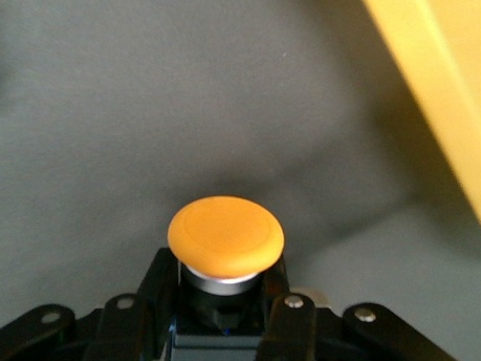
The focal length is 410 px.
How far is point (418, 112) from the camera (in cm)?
16.4
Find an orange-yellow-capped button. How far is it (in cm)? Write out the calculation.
Location: (226, 237)
Edges: (168, 237), (283, 237)
Size in the image = 283 - 168 = 115 px
True size: about 3.9 cm
Distance from the camera = focal length * true size / size in the image = 410 * 3.9 / 115 = 13.9 cm
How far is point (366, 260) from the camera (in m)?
0.19
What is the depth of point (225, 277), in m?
0.13
